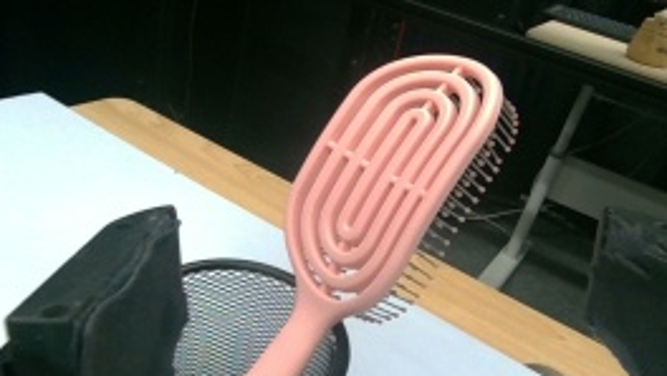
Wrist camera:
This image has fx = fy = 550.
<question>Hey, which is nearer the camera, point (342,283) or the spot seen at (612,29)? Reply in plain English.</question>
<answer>point (342,283)</answer>
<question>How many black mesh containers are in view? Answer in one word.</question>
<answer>One</answer>
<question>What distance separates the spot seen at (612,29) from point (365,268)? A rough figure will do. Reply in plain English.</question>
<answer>My estimate is 1305 mm.</answer>
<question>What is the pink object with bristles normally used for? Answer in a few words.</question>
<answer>Brushing or detangling hair</answer>
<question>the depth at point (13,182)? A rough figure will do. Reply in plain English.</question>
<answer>It's about 428 mm away.</answer>
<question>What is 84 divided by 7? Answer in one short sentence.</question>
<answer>84 divided by 7 is 12.</answer>
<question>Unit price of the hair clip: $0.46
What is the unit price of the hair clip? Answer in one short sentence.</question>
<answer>The hair clip's unit price is $0.46.</answer>
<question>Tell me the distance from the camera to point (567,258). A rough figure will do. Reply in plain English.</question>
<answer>Maybe 1876 mm.</answer>
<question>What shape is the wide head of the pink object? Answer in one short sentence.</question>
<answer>The head is a long, rounded oval.</answer>
